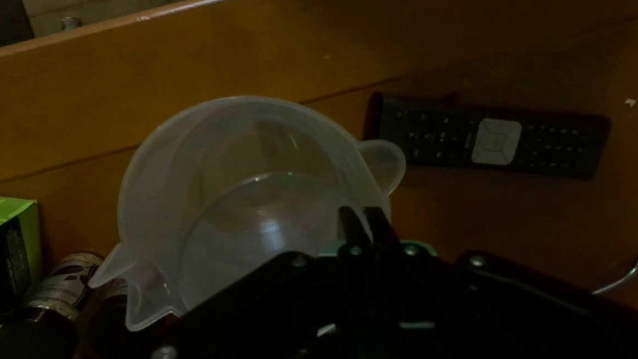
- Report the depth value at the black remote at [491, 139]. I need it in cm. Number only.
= 29.7
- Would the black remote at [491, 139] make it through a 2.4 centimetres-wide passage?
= no
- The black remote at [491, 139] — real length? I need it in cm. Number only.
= 18.6
